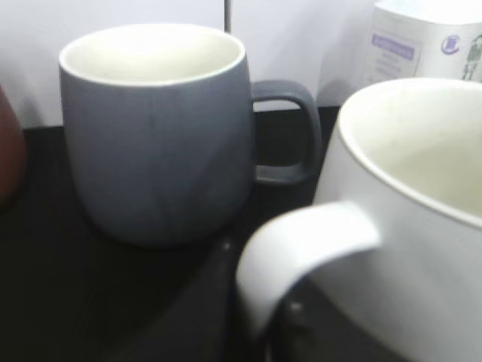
**Question:** How wide do my fingers need to spread to hold the grey mug seen at (159, 136)? Reply in plain English.
**Answer:** The span of the grey mug seen at (159, 136) from edge to edge is 11.3 centimeters.

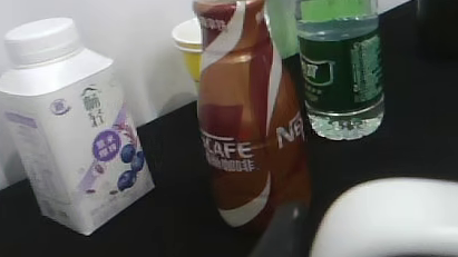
**Question:** How wide do my fingers need to spread to hold the small carton seen at (71, 124)? Reply in plain English.
**Answer:** The span of the small carton seen at (71, 124) from edge to edge is 7.0 centimeters.

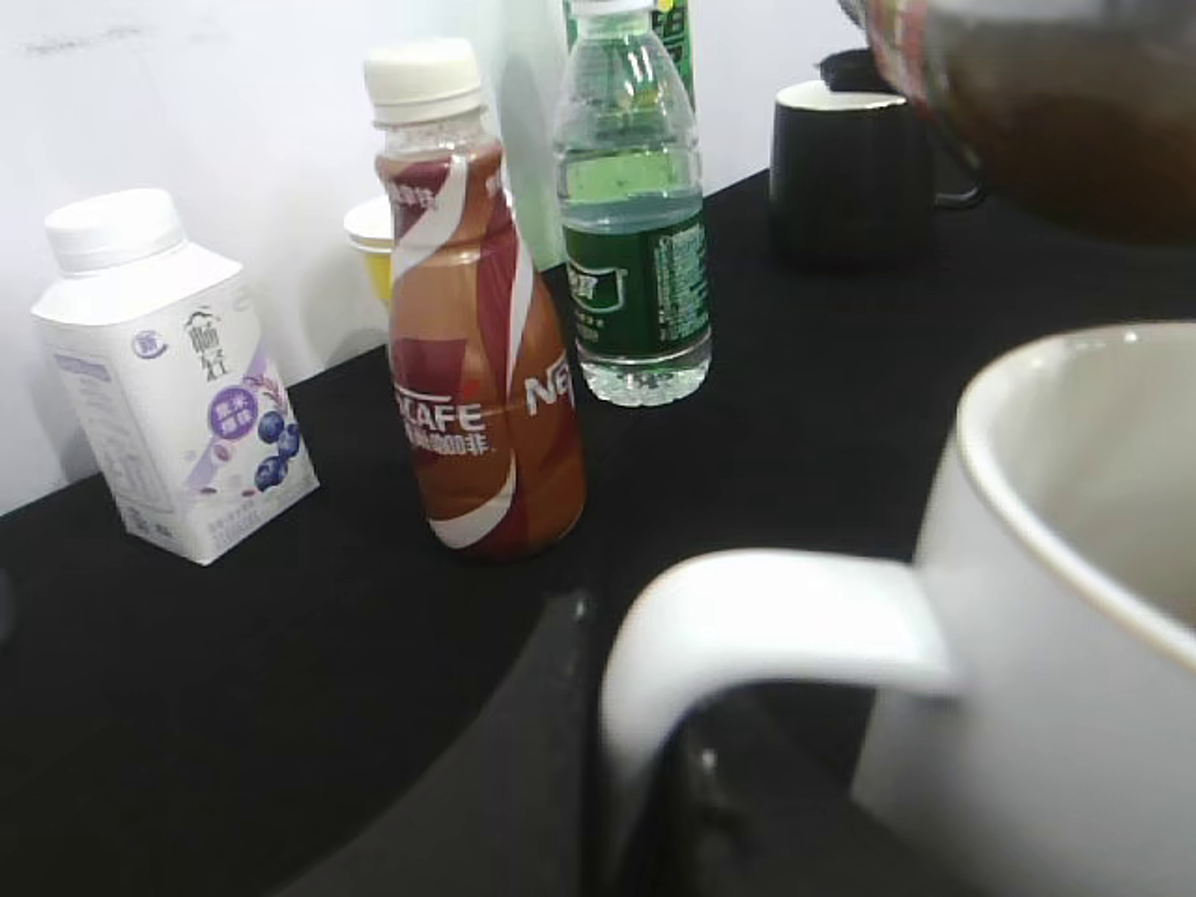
**Question:** How wide do my fingers need to spread to hold the white milk carton seen at (170, 400)? Reply in plain English.
**Answer:** The span of the white milk carton seen at (170, 400) from edge to edge is 7.0 centimeters.

